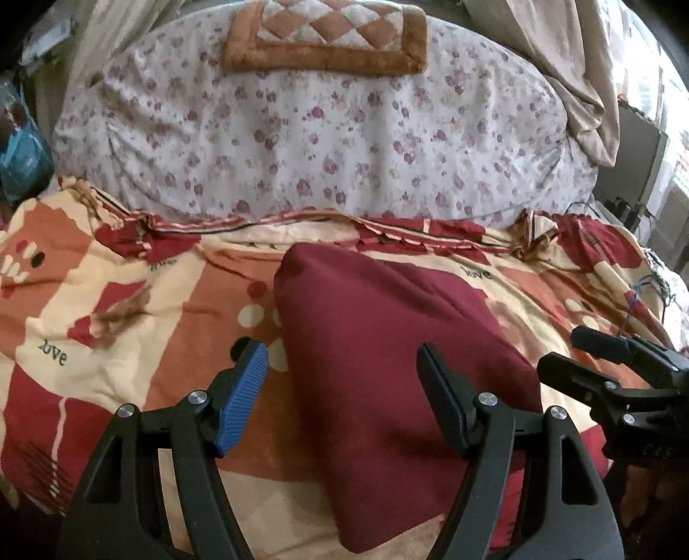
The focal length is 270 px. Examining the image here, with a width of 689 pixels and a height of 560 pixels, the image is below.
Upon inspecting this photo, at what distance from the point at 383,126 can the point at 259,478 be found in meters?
0.533

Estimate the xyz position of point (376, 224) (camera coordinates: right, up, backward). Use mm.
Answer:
(61, 100, -449)

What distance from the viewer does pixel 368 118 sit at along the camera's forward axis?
0.424 metres

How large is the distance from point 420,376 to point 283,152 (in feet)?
1.415

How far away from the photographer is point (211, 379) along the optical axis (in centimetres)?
20.9

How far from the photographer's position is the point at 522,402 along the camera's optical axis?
0.147 meters

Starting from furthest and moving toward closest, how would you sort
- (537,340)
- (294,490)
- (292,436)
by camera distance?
(537,340), (292,436), (294,490)

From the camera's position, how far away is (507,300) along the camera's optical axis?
346 mm

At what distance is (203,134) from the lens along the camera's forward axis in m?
0.402

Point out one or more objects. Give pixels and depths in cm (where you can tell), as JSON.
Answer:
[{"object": "patterned bedspread", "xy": [130, 335], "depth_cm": 22.5}, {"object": "maroon garment", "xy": [386, 365], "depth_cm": 17.6}, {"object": "floral quilt", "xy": [323, 142], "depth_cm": 42.4}, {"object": "brown checked cushion", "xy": [326, 38]}]

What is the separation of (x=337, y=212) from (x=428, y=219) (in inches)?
6.90

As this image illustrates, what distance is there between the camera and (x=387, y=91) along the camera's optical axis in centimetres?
40.6

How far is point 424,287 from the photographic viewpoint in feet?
0.811

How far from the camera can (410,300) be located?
230mm

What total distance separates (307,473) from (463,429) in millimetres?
150

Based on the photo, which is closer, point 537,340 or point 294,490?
point 294,490

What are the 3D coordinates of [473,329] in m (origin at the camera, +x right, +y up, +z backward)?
(0.113, -0.040, -0.203)

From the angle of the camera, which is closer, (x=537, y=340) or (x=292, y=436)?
(x=292, y=436)
